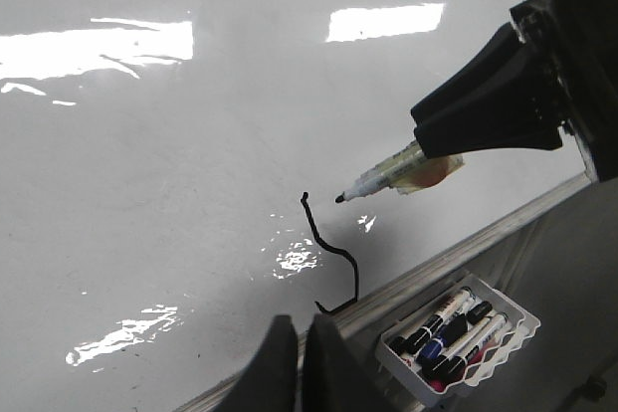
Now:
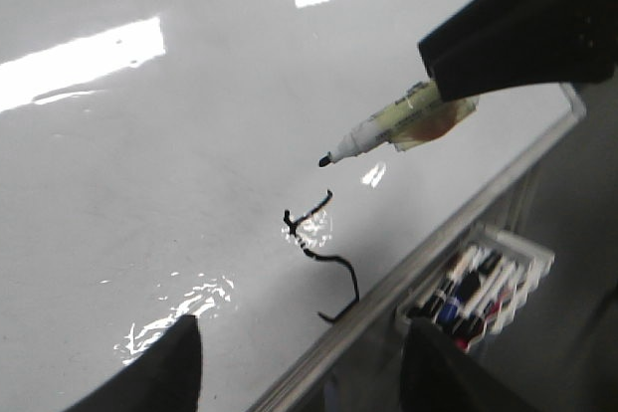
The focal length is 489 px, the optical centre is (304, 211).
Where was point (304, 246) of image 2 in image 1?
[315, 231]
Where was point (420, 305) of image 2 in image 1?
[405, 336]
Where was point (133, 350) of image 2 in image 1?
[129, 286]
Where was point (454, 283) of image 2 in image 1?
[442, 322]
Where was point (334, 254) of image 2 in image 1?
[342, 248]
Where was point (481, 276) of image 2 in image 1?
[468, 323]
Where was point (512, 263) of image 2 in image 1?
[501, 316]
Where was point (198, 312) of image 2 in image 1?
[202, 267]
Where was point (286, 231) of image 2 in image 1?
[301, 212]
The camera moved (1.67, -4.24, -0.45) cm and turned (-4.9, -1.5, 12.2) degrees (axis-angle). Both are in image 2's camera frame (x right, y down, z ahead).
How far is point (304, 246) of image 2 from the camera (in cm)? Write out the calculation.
In image 1: (315, 231)
Lens distortion: small
With the camera's turn undone = (315, 231) rotated by (4.9, 1.5, -12.2) degrees = (327, 185)
Parallax in y = 185 - 246 = -61 px
Pixels from centre = 185 - 211 = -26 px
Depth = (focal length * move down - pixels from centre * move ahead) / parallax = (489 * (-4.24) - (-26) * (-0.45)) / (-61) = (-2073.36 - 11.7) / (-61) = -2085.06 / (-61) = 34.2 cm
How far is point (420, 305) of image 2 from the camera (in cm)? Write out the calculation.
In image 1: (405, 336)
Lens distortion: small
With the camera's turn undone = (405, 336) rotated by (4.9, 1.5, -12.2) degrees = (436, 268)
Parallax in y = 268 - 305 = -37 px
Pixels from centre = 268 - 211 = 57 px
Depth = (focal length * move down - pixels from centre * move ahead) / parallax = (489 * (-4.24) - 57 * (-0.45)) / (-37) = (-2073.36 - (-25.65)) / (-37) = -2047.71 / (-37) = 55.3 cm
